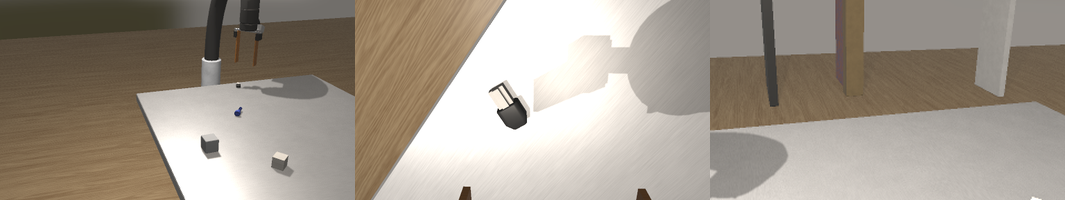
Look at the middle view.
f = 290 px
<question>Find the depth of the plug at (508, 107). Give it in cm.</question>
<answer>20.5 cm</answer>
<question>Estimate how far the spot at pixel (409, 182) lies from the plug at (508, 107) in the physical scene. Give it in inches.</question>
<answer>4.5 in</answer>
